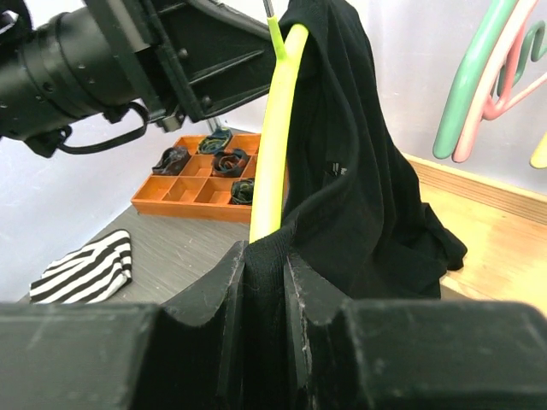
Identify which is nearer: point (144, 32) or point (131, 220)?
point (144, 32)

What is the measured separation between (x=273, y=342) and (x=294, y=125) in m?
0.123

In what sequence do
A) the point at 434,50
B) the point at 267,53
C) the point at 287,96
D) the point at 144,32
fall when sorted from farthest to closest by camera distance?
the point at 434,50 → the point at 267,53 → the point at 144,32 → the point at 287,96

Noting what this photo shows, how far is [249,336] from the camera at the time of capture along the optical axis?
0.109 m

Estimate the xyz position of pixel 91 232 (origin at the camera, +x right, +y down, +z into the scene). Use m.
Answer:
(-0.450, 0.061, 0.847)

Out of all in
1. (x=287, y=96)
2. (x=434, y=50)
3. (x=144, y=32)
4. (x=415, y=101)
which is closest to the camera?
(x=287, y=96)

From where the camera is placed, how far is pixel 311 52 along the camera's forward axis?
180 mm

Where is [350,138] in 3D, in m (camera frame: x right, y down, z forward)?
(0.050, -0.043, 0.206)

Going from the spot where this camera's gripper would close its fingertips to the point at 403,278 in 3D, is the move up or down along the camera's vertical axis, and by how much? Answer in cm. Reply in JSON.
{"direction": "down", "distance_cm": 5.7}

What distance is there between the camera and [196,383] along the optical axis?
0.180ft

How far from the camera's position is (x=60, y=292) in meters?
0.667

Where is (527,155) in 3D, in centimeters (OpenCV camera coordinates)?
(44.9, -9.3, 57.6)

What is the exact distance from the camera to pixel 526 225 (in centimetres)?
55.3

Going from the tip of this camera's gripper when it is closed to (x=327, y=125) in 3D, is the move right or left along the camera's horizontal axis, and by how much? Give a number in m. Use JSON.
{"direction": "right", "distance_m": 0.038}

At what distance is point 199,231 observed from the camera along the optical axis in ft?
2.387

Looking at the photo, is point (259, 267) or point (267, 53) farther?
point (267, 53)

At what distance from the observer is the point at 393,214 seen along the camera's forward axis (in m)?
0.295

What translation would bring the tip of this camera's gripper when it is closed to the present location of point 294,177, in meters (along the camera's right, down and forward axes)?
(0.018, -0.037, 0.057)

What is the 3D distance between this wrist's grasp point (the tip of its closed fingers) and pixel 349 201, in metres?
0.065

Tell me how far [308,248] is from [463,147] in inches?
4.40

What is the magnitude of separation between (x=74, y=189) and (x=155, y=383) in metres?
0.871

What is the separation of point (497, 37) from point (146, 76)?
18.6 cm

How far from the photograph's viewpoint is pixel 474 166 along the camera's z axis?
648 mm

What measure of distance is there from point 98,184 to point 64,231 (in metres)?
0.136

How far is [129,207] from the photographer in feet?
2.771

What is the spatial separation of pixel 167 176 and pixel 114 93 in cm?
63.5

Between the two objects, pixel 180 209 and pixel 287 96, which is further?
pixel 180 209
